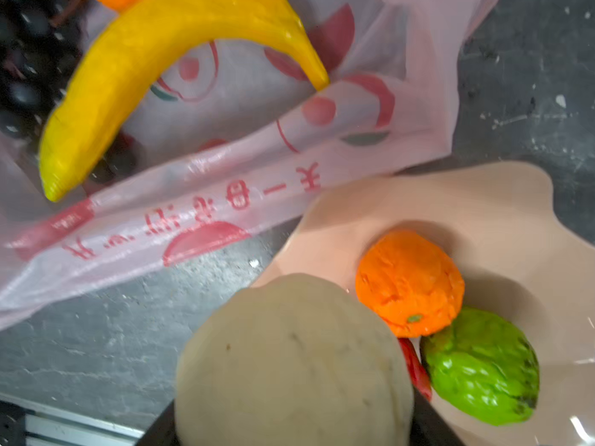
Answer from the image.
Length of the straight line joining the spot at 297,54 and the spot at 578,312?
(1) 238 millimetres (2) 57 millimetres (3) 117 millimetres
(1)
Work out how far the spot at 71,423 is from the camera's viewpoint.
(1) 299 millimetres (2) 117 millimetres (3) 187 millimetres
(1)
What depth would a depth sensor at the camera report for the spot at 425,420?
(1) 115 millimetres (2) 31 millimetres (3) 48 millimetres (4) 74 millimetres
(4)
